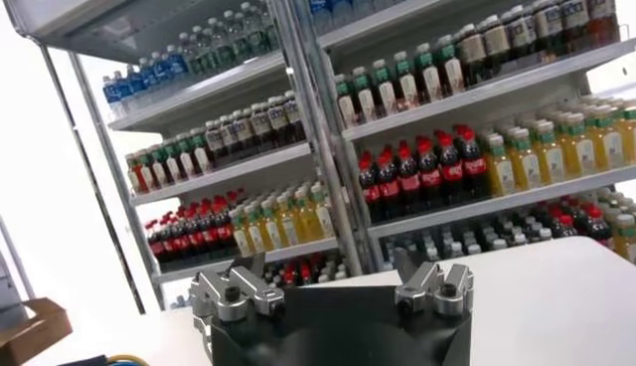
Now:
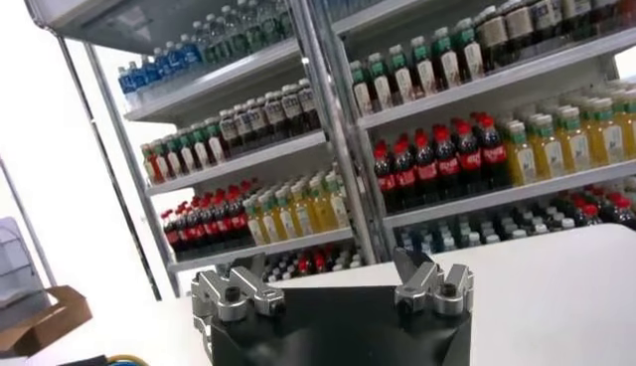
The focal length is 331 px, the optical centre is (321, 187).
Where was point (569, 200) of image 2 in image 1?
[547, 210]
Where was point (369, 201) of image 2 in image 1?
[354, 211]
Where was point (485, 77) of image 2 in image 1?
[465, 91]
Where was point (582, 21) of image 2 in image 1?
[555, 40]
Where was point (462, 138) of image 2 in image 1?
[444, 150]
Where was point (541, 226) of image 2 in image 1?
[520, 235]
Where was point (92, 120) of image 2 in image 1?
[74, 128]
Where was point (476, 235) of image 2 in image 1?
[458, 244]
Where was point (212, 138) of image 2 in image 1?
[197, 149]
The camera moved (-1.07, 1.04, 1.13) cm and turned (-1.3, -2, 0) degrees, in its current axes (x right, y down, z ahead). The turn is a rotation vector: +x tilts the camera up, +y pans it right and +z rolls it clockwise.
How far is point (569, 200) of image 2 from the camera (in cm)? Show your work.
In image 1: (547, 210)
Lens distortion: small
Corrected for the turn = (547, 210) rotated by (1.3, 2, 0) degrees = (564, 203)
Shift in x = 564 - 569 = -5 px, too small to triangulate
Estimated depth ≈ 110.2 cm
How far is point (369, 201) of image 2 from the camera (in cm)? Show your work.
In image 1: (354, 211)
Lens distortion: small
Corrected for the turn = (354, 211) rotated by (1.3, 2, 0) degrees = (366, 204)
Shift in x = 366 - 369 = -3 px, too small to triangulate
Estimated depth ≈ 111.8 cm
